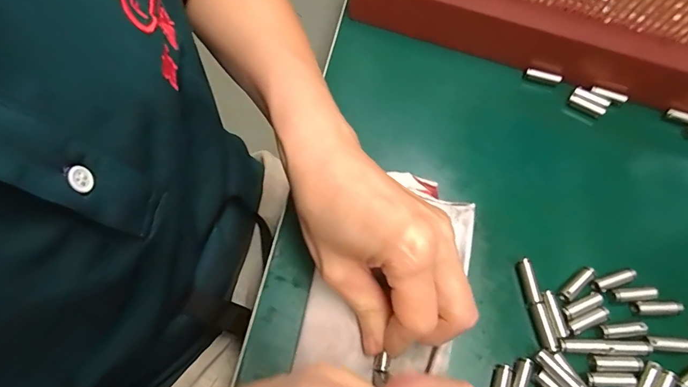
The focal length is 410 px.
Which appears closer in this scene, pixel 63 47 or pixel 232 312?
pixel 63 47

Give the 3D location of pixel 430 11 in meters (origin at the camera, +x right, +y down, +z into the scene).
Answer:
(0.061, -0.129, 0.290)

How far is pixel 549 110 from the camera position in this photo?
0.33 m

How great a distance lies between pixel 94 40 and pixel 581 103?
30.0 centimetres

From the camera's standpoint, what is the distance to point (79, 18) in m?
0.16

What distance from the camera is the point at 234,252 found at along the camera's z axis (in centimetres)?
37.2

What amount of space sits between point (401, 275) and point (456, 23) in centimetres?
20.3

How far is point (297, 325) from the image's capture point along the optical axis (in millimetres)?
219

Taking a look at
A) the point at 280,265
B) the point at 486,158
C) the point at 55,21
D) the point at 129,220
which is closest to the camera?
the point at 55,21

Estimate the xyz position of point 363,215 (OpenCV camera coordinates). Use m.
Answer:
(0.009, 0.010, 0.183)

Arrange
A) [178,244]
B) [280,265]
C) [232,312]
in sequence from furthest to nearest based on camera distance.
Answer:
[232,312] → [178,244] → [280,265]

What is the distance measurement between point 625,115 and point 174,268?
1.125ft

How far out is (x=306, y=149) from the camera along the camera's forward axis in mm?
207

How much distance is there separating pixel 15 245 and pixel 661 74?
0.37 m

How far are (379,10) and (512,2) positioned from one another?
0.307 ft

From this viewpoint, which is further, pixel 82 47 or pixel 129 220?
pixel 129 220

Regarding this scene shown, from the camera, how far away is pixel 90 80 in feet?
0.53

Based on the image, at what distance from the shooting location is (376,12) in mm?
309

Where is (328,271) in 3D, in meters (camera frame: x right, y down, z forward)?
(-0.008, 0.038, 0.196)

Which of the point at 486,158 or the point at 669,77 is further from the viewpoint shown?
the point at 486,158

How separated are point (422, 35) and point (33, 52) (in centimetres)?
24.8

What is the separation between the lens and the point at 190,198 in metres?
0.26

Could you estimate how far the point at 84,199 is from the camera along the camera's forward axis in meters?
0.16
